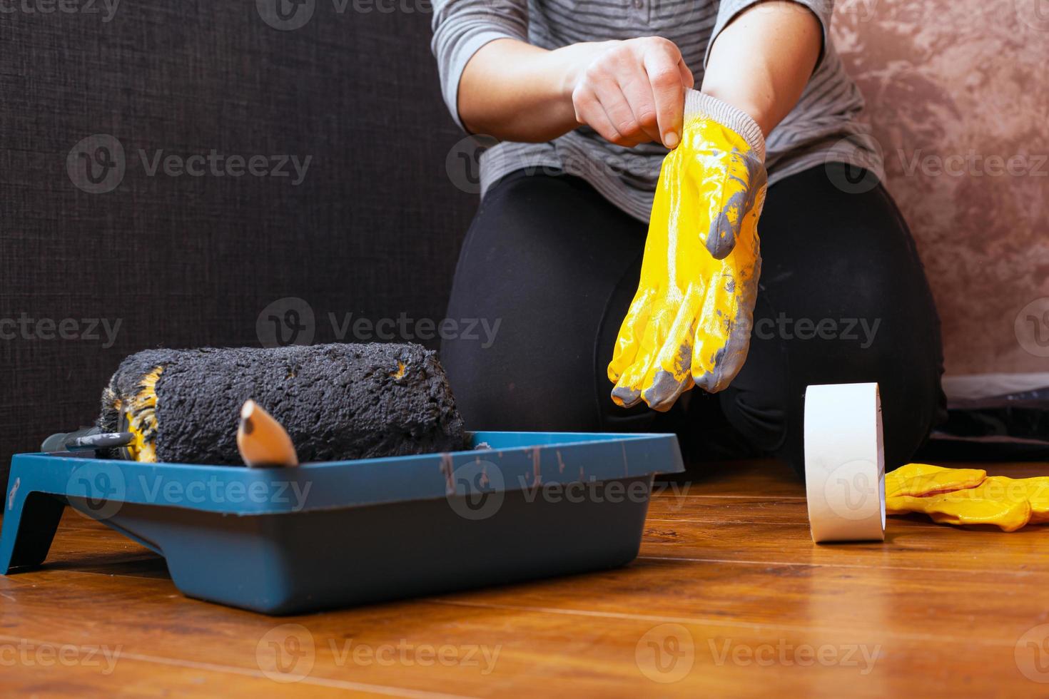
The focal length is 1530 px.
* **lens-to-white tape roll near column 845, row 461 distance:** 101.5 centimetres
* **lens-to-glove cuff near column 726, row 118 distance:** 109.6 centimetres
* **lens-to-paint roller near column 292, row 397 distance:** 95.6 centimetres
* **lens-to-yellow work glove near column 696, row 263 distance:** 110.0 centimetres
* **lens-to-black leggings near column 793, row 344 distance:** 136.9 centimetres
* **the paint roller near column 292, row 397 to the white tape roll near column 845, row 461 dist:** 36.6 centimetres
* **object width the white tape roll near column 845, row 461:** 5.3 centimetres
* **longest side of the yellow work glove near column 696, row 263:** 22.0 centimetres
